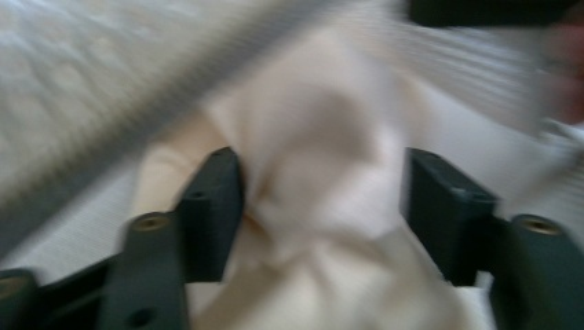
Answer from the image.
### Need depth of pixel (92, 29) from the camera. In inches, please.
6.7 in

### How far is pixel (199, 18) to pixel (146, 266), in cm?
17.8 cm

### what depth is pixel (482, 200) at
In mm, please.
71 mm

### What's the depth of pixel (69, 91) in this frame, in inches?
5.8 in

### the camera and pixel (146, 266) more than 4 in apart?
no

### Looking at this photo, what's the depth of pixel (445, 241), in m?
0.077 m

